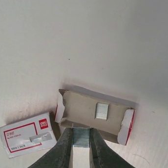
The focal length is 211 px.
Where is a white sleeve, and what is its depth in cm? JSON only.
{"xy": [27, 136], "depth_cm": 23.0}
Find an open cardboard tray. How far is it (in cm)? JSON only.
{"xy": [80, 108], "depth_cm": 22.1}
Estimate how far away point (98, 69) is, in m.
0.209
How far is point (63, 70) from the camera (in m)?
0.219
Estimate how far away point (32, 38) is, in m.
0.220
